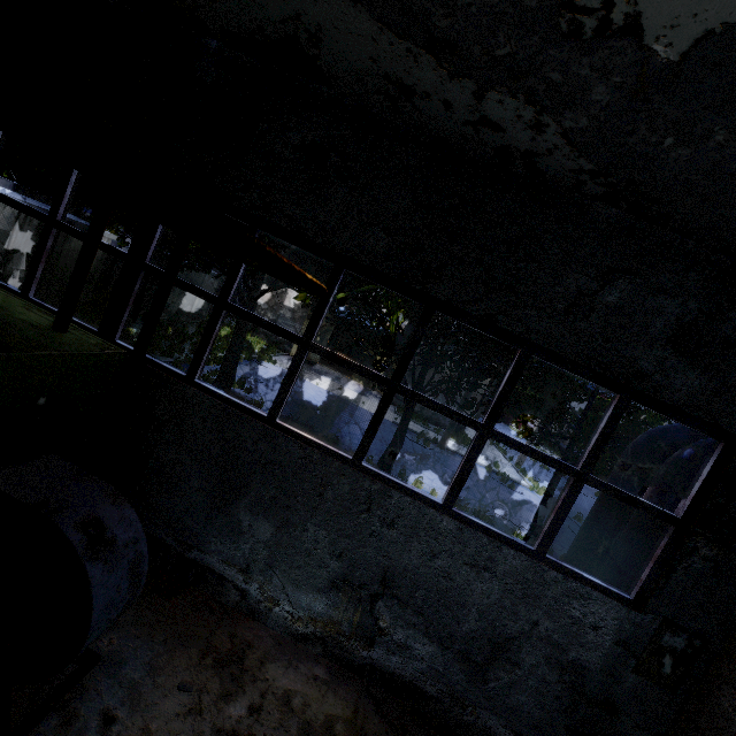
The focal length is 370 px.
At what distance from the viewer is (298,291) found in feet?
31.9

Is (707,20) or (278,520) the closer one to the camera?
(707,20)

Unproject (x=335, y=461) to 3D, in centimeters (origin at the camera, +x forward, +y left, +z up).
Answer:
(493, 44, -126)

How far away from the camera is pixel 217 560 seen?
520 cm

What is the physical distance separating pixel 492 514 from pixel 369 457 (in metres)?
5.27

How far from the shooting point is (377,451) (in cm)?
1537

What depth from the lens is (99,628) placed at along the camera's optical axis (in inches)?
123

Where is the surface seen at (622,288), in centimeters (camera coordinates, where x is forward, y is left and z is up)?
(441, -306, 96)

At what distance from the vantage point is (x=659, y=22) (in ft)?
7.63

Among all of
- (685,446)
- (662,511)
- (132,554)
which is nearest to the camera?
(132,554)

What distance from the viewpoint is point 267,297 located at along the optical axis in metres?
28.2

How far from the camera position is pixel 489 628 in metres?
4.83

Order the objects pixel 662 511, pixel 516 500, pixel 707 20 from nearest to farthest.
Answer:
pixel 707 20 < pixel 662 511 < pixel 516 500

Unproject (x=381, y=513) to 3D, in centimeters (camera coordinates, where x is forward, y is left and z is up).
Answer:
(490, -18, -194)

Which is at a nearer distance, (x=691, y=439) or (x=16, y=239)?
(x=691, y=439)

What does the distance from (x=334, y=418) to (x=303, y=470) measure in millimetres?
12276

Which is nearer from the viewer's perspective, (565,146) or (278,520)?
(565,146)

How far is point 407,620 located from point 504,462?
74.1 feet

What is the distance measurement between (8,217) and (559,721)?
702 inches

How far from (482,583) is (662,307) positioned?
13.4ft

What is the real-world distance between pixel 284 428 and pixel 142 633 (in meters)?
2.86

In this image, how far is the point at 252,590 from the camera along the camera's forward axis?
5.17 metres

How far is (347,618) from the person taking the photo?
5.04 m
